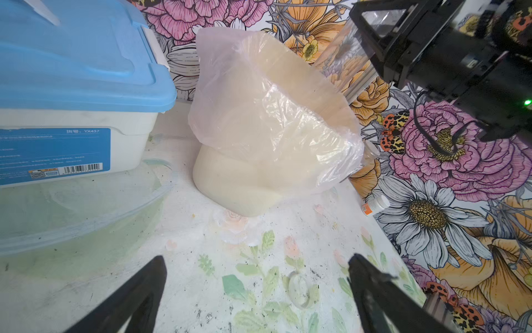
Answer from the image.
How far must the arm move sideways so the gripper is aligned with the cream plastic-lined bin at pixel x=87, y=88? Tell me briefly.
17.2 cm to the left to line up with the cream plastic-lined bin at pixel x=87, y=88.
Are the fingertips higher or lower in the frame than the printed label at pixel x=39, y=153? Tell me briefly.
In the frame, the fingertips appear lower than the printed label at pixel x=39, y=153.
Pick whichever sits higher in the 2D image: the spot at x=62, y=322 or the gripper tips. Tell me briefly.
The gripper tips are higher in the 2D image.
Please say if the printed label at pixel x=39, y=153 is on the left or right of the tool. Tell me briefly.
Left, judging by the image.
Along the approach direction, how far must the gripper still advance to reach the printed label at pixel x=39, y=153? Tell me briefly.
14.0 cm.
